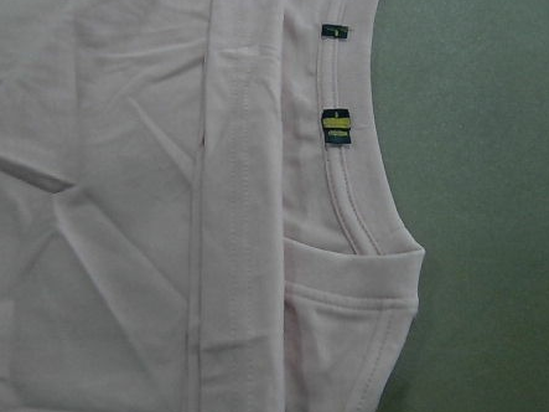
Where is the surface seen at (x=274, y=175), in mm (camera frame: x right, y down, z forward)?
(0, -12, 234)

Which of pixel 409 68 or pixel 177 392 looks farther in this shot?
pixel 409 68

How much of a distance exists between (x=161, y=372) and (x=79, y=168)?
9.3 cm

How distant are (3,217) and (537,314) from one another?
0.217 metres

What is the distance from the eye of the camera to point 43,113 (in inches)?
10.08

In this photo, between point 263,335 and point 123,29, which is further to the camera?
point 123,29

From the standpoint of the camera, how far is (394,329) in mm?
217

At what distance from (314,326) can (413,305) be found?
0.038 meters

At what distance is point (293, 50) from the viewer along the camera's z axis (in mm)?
263

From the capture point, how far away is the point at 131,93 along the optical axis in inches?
10.15

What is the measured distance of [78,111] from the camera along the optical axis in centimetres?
25.6

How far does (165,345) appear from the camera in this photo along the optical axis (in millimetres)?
220

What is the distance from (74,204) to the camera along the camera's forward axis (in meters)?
0.242

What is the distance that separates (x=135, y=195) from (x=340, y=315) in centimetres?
9.7

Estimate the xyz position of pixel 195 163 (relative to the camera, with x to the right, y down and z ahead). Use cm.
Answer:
(-3.4, -1.8, 24.4)

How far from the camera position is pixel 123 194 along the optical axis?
24.2 cm

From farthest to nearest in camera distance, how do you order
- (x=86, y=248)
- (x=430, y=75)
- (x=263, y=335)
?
(x=430, y=75), (x=86, y=248), (x=263, y=335)

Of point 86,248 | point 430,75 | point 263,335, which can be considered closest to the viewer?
point 263,335

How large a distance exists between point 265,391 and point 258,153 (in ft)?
0.305

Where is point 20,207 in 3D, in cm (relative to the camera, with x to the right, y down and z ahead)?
(-10.7, 0.1, 24.2)

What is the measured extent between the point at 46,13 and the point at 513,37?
224mm

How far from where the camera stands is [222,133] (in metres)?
0.245

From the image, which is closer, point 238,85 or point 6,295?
point 6,295
